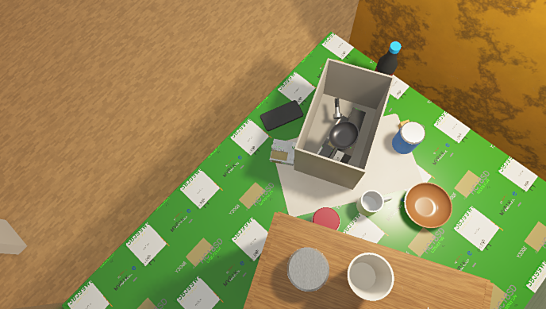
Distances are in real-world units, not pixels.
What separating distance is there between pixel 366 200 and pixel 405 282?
440mm

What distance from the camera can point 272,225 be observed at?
80.7 centimetres

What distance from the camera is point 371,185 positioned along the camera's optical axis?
120.2cm

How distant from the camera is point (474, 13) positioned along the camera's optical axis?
1124 millimetres

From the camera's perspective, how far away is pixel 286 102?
4.287 ft

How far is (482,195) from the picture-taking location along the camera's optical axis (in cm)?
117.6

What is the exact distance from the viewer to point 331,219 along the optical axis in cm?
105.7

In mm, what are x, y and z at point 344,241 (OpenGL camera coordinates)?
(152, -183, -790)

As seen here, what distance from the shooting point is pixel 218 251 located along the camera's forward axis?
1163 mm

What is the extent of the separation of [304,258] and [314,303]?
0.10 meters

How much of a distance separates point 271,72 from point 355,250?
147.4cm

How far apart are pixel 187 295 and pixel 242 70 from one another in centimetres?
133.5

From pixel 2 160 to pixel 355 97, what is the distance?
1.93 m

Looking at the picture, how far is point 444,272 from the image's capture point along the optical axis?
763 millimetres

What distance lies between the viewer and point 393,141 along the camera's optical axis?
1220 mm

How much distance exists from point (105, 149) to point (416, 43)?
161.4 cm

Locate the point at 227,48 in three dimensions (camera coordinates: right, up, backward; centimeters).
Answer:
(-26.5, 62.0, -215.2)

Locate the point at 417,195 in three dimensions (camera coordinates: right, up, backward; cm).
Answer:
(45.5, -12.7, -118.1)
